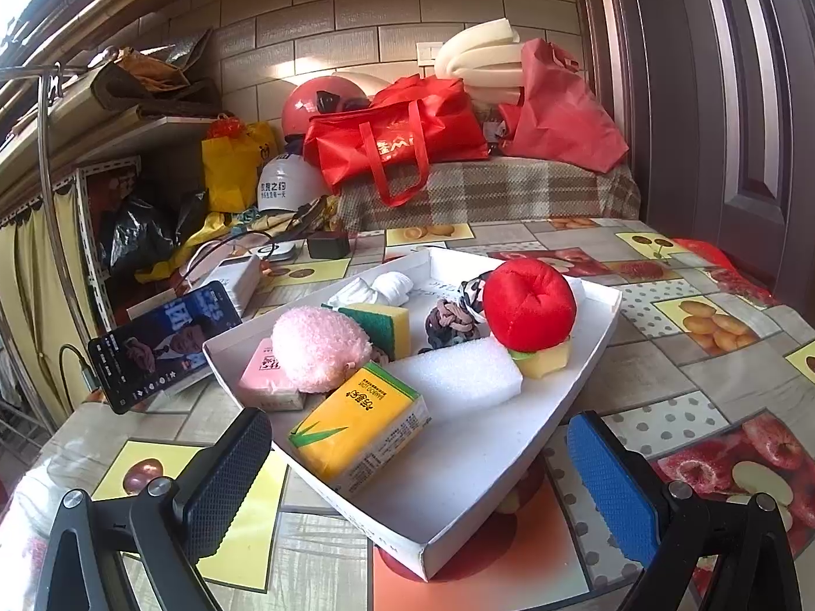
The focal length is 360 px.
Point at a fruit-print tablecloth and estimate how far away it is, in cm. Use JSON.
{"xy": [715, 378], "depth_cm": 23.4}
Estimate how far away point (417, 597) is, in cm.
12.8
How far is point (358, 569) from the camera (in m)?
0.143
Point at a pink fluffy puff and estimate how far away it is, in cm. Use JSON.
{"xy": [320, 349], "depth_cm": 21.9}
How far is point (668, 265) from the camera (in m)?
0.459
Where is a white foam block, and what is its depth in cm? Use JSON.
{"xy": [459, 378], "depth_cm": 23.3}
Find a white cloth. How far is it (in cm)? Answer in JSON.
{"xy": [378, 288], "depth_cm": 36.7}
